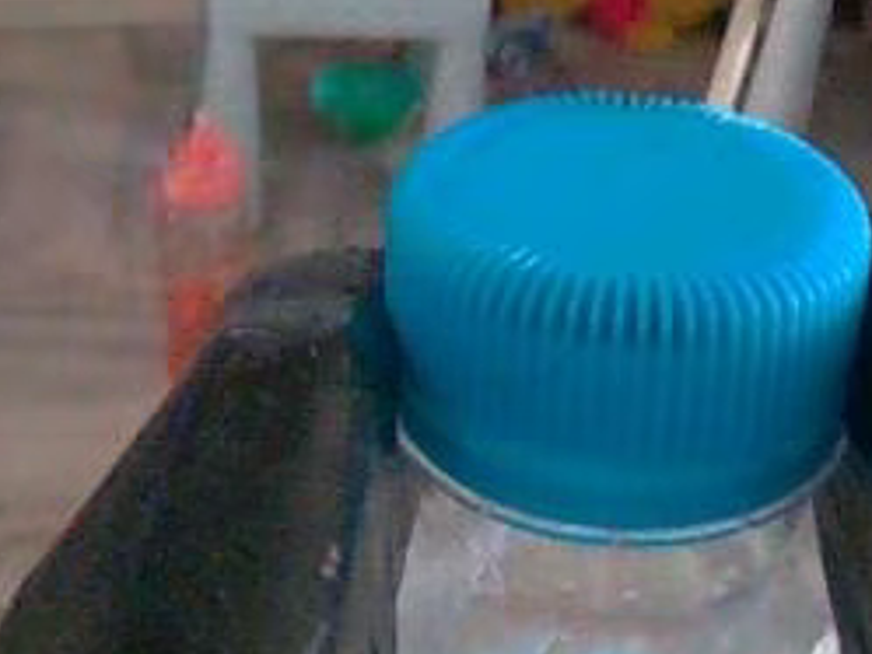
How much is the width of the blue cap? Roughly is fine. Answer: Maybe 1 in.
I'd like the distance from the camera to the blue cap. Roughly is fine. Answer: That's 3 in.
